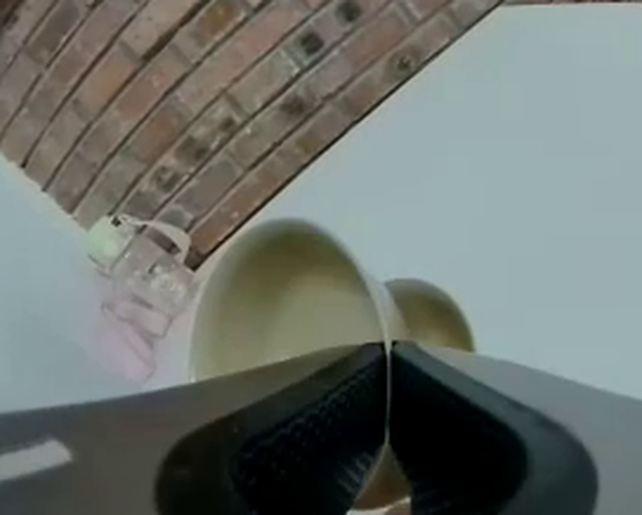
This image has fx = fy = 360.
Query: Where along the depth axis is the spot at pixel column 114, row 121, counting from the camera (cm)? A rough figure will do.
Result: 52cm.
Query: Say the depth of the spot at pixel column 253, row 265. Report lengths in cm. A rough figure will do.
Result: 15cm.
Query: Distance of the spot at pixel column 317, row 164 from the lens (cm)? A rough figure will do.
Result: 56cm.
